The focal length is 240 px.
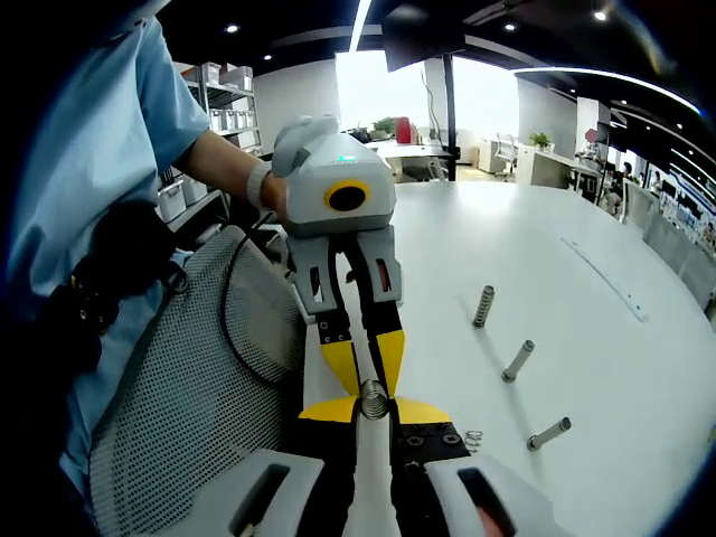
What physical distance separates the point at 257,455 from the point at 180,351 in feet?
0.571

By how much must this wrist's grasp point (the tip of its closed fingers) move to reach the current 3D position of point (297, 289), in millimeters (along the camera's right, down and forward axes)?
(-54, -59, 38)

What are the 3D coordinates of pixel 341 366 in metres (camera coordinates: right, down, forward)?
(-0.017, 0.054, 0.151)

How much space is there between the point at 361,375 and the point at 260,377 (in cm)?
10.9

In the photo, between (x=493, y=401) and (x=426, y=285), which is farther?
(x=426, y=285)

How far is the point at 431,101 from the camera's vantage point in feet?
9.867

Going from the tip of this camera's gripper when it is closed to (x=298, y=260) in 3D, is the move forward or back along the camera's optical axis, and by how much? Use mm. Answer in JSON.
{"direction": "forward", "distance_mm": 42}

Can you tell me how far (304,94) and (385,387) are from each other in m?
4.745

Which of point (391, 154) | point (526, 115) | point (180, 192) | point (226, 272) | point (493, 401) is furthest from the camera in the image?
point (526, 115)

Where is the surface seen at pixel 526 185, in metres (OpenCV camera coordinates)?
(0.666, -0.418, 0.769)

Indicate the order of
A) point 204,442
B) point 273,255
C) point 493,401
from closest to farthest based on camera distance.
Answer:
point 204,442
point 493,401
point 273,255

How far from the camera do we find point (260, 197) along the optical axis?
210 millimetres

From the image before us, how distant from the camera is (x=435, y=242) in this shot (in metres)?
0.437

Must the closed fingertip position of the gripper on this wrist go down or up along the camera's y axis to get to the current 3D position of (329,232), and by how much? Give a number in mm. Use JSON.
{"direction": "up", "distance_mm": 101}

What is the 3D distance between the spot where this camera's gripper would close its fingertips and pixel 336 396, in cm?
11.2

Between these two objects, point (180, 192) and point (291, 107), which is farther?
point (291, 107)

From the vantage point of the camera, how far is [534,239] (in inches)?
16.66

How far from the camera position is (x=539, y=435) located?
13.8cm

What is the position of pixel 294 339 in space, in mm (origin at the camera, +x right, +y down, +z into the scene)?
(-95, 72, 297)

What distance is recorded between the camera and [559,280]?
0.318 meters

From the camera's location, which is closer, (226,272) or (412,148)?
(226,272)

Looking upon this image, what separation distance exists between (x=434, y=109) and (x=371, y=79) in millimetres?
1187

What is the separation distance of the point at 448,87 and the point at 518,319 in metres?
1.009

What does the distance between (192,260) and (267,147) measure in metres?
4.751

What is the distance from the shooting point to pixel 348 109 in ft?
10.795

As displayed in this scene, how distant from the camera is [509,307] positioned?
28.9 cm

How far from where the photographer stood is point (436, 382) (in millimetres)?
223
